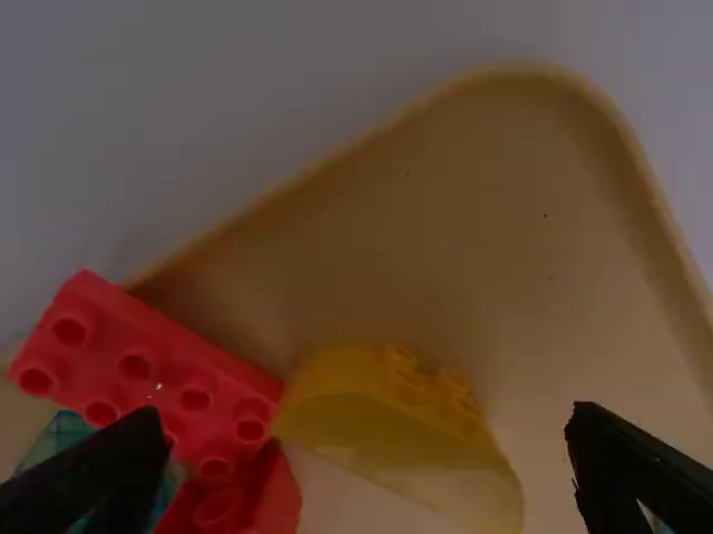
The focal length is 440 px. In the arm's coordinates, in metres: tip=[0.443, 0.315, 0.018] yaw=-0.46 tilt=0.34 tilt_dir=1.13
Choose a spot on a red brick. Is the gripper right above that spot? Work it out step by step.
Red brick: pixel (145, 363)
Going straight down, the gripper lands at: (368, 419)
Gap right in the picture ~ -0.056 m
Gap up in the picture ~ 0.009 m
Picture right, in the arm's axes = (cos(yaw), sin(yaw)) = (cos(-0.46), sin(-0.46)) = (0.896, -0.444)
Picture up, in the arm's axes = (-sin(yaw), cos(yaw)) = (0.444, 0.896)
Move = gap right * picture right + gap up * picture up = -0.056 * (0.896, -0.444) + 0.009 * (0.444, 0.896) = (-0.046, 0.033) m
Goal = tip + move = (0.443, 0.315) + (-0.046, 0.033) = (0.397, 0.348) m
Length of the move = sqrt((-0.046)**2 + 0.033**2) = 0.057 m
Lined up (within 0.02 m)? 0.057 >= 0.02, so no
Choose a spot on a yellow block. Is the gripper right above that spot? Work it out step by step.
Yellow block: pixel (390, 417)
Going straight down, the gripper lands at: (368, 419)
Gap right in the picture ~ 0.004 m
Gap up in the picture ~ 0.000 m
Picture right, in the arm's axes = (cos(yaw), sin(yaw)) = (cos(-0.46), sin(-0.46)) = (0.896, -0.444)
Picture up, in the arm's axes = (-sin(yaw), cos(yaw)) = (0.444, 0.896)
Move = gap right * picture right + gap up * picture up = 0.004 * (0.896, -0.444) + 0.000 * (0.444, 0.896) = (0.004, -0.002) m
Goal = tip + move = (0.443, 0.315) + (0.004, -0.002) = (0.447, 0.313) m
Length of the move = sqrt(0.004**2 + (-0.002)**2) = 0.004 m
Lined up (within 0.02 m)? 0.004 < 0.02, so yes
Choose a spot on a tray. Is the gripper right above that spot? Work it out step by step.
Tray: pixel (469, 223)
Going straight down, the gripper lands at: (368, 419)
Gap right in the picture ~ 0.027 m
Gap up in the picture ~ 0.044 m
Picture right, in the arm's axes = (cos(yaw), sin(yaw)) = (cos(-0.46), sin(-0.46)) = (0.896, -0.444)
Picture up, in the arm's axes = (-sin(yaw), cos(yaw)) = (0.444, 0.896)
Move = gap right * picture right + gap up * picture up = 0.027 * (0.896, -0.444) + 0.044 * (0.444, 0.896) = (0.044, 0.027) m
Goal = tip + move = (0.443, 0.315) + (0.044, 0.027) = (0.487, 0.342) m
Length of the move = sqrt(0.044**2 + 0.027**2) = 0.052 m
Lined up (within 0.02 m)? 0.052 >= 0.02, so no
